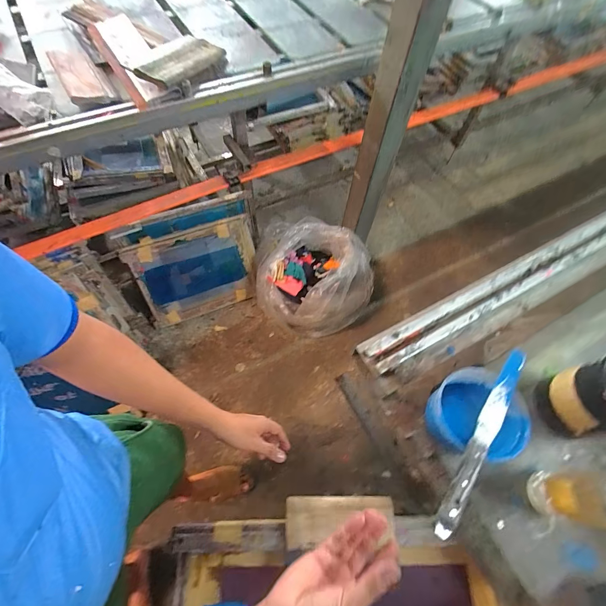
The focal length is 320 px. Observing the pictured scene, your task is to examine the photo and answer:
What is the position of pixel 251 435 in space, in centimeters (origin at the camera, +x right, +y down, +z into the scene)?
(-8.4, 21.6, 51.9)

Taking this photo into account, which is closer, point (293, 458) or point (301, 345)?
point (293, 458)

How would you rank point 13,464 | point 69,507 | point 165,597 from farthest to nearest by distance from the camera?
point 165,597 → point 69,507 → point 13,464

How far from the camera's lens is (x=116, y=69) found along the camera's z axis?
0.951 m

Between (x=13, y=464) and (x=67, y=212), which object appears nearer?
(x=13, y=464)

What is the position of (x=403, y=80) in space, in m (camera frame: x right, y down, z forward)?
(0.261, -0.577, 0.824)

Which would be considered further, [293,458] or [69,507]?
[293,458]

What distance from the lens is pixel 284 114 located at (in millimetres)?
1443

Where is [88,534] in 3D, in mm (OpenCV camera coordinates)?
(-206, 223, 307)

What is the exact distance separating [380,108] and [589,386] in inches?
36.98

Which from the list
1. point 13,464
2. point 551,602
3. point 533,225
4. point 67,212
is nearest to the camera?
point 13,464

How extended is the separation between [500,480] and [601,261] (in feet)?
1.646

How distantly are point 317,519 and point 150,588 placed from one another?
0.891m

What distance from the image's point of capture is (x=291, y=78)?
88.6cm

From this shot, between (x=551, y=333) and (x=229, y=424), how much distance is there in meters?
0.607

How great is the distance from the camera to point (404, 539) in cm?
51.8

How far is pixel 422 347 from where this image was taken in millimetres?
555

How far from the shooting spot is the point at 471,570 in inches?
20.17

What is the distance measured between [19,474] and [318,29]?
1318mm

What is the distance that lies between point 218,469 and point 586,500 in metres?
1.101

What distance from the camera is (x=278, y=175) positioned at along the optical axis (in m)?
1.744

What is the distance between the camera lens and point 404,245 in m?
1.620

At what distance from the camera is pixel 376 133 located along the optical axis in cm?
108.5
